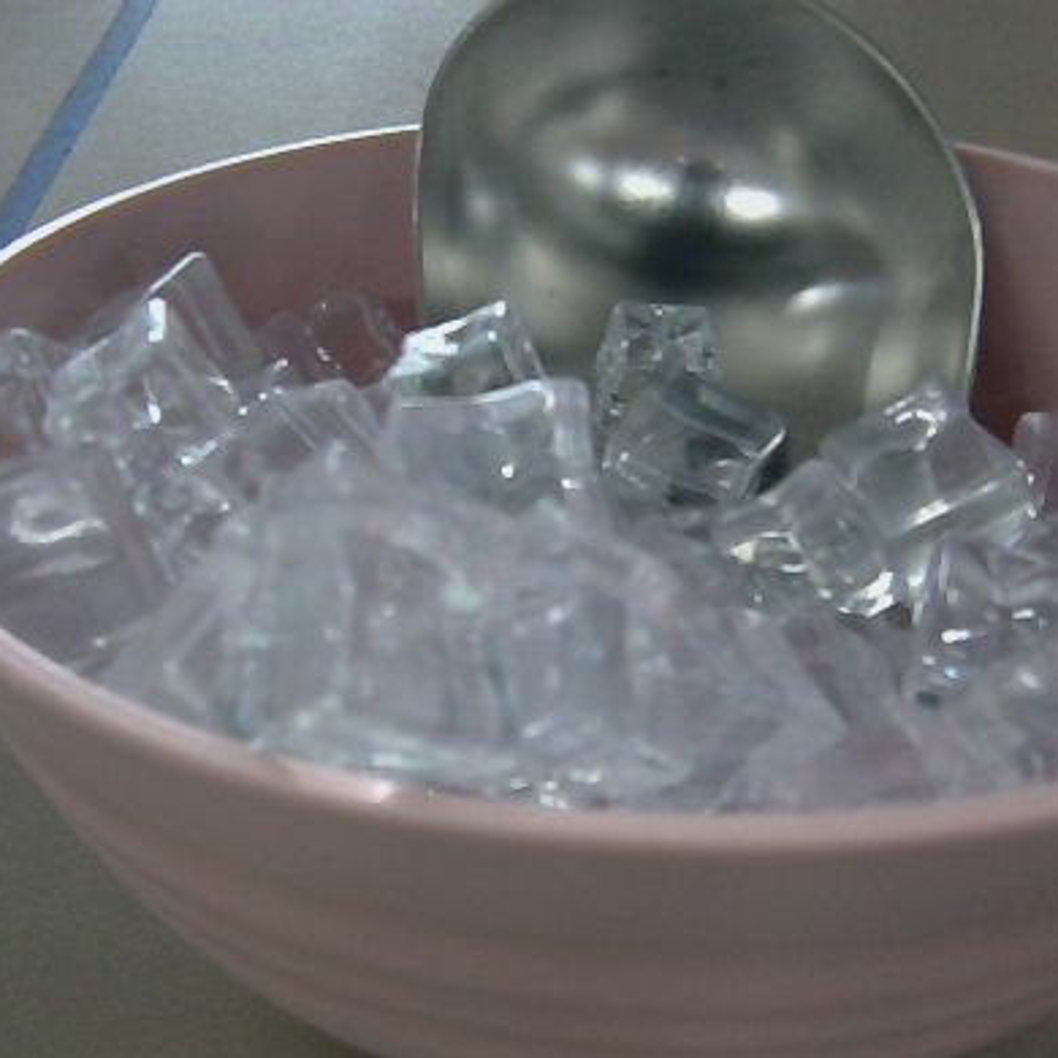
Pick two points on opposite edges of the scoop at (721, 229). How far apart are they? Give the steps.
Physical size ≈ 9.5 cm
Edge pixels: (416, 229), (980, 229)
Size in the image = 980 - 416 = 564 px
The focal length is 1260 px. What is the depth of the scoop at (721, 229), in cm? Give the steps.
Depth = focal length × physical size / size in the image = 1260 × 9.5 / 564 = 21.2 cm
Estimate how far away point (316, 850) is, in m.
0.12
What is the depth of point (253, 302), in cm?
21.6
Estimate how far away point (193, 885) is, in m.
0.13
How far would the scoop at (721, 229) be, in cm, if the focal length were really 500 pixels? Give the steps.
Depth = focal length × physical size / size in the image = 500 × 9.5 / 564 = 8.4 cm
